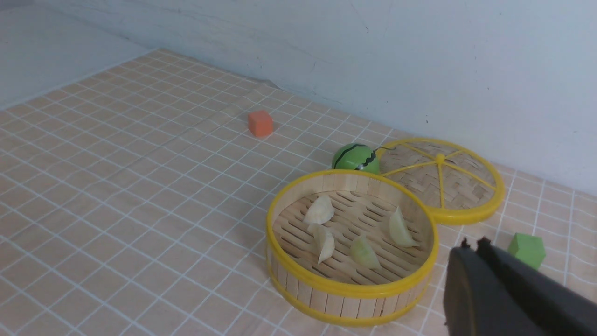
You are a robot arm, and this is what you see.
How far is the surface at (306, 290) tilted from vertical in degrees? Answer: 0 deg.
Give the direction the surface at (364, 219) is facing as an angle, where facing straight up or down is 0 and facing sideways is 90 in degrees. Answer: 2 deg.
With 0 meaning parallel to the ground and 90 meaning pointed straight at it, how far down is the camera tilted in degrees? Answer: 36 deg.
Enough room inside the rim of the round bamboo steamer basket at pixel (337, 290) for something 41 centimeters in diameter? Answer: No.
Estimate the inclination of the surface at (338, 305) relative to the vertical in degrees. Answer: 1 deg.
